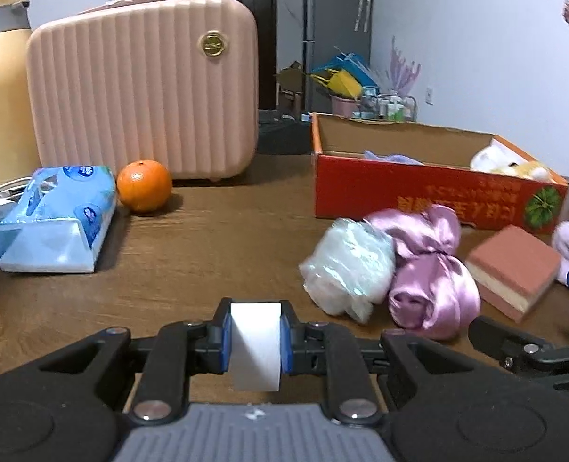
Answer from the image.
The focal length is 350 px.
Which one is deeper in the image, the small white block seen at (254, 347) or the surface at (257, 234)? surface at (257, 234)
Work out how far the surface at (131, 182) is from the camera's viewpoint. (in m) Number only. 0.352
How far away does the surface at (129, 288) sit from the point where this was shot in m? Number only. 0.265
